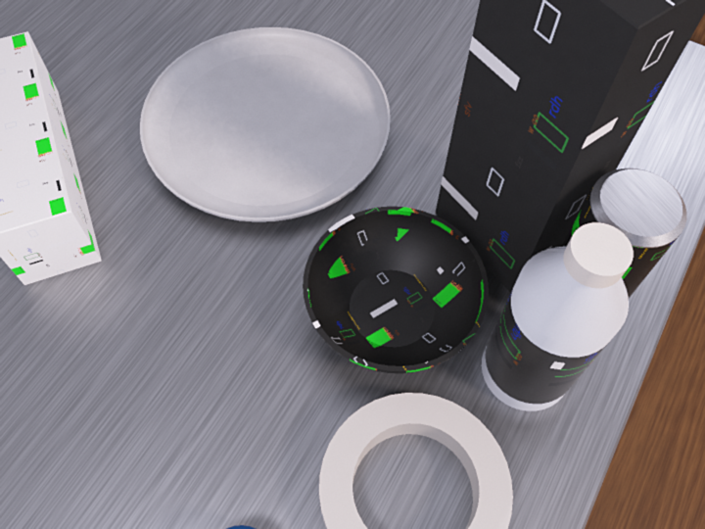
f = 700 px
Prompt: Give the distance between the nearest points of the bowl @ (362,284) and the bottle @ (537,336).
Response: roughly 0.9 centimetres

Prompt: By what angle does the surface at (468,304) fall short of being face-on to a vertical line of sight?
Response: roughly 54 deg

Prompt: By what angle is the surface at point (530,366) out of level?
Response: roughly 90 deg

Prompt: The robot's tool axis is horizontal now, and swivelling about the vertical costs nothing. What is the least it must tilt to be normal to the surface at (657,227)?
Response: roughly 90 deg

